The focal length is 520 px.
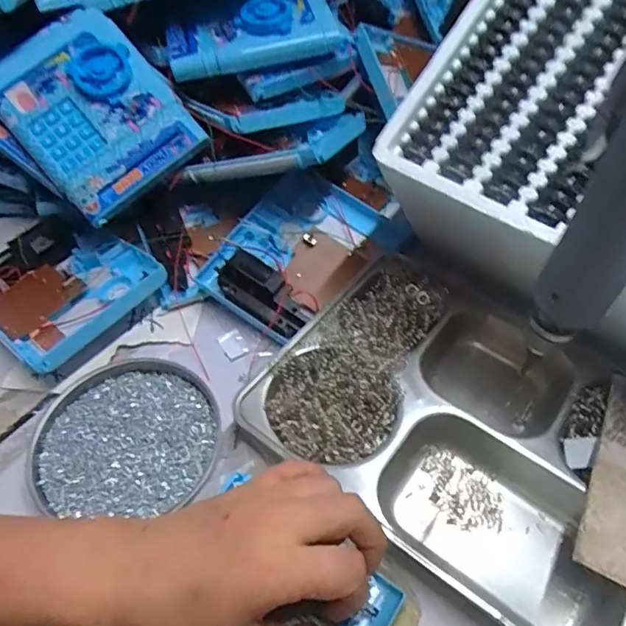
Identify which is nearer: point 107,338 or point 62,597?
point 62,597

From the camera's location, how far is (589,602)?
1.075ft

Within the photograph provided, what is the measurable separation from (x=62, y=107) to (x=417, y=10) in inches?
16.94

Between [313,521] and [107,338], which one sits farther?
[107,338]

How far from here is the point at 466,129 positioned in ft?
1.193

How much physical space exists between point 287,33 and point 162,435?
1.285 ft

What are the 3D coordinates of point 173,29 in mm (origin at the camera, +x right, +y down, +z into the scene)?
(-141, -287, 523)

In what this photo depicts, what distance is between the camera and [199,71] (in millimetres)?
498

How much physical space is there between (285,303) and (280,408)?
10.2 cm

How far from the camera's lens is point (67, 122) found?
0.464 metres

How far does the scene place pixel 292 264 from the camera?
1.592ft

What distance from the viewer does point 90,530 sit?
271 millimetres

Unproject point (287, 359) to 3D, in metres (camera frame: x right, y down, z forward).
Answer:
(-0.020, 0.037, 0.412)

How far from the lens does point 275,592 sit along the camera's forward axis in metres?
0.240

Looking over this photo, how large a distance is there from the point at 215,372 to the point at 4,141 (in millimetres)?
272

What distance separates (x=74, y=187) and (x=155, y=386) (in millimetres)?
189

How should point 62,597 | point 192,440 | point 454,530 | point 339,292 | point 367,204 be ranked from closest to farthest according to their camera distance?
point 62,597 → point 454,530 → point 192,440 → point 339,292 → point 367,204

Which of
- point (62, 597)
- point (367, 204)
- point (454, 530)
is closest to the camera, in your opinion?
point (62, 597)

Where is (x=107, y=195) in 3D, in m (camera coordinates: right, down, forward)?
(-0.181, -0.103, 0.454)

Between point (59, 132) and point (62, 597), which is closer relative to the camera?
point (62, 597)

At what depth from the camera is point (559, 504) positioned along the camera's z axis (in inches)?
14.34

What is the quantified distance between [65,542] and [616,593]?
0.327 m

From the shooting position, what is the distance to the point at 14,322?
1.470 feet
